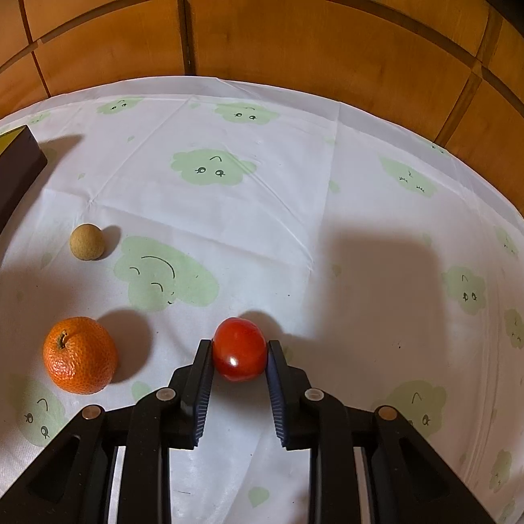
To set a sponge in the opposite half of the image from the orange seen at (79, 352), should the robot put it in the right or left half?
right

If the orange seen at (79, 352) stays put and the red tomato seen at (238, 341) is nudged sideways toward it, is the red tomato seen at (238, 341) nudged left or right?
left

